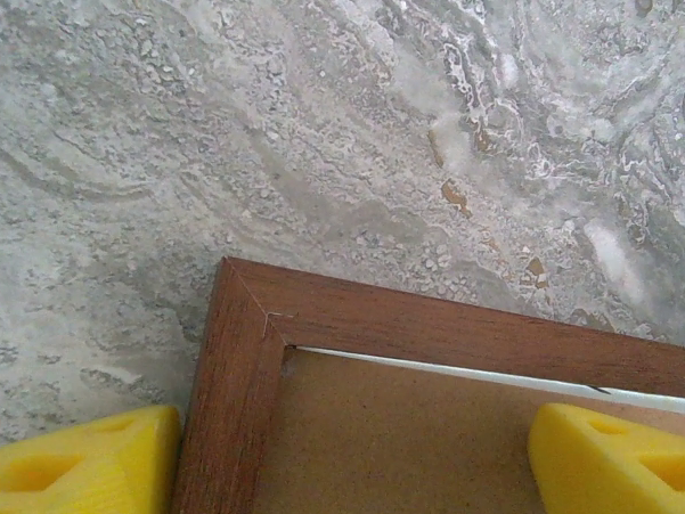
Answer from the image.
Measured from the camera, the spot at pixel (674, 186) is 16 centimeters away.
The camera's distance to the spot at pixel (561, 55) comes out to 14 centimeters.
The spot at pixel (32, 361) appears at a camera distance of 9 centimeters.
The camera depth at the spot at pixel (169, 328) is 10 centimeters.
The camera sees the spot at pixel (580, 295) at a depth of 14 centimeters.
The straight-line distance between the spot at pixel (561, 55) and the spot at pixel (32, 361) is 17 centimeters.
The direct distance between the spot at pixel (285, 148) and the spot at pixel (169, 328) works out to 5 centimeters.
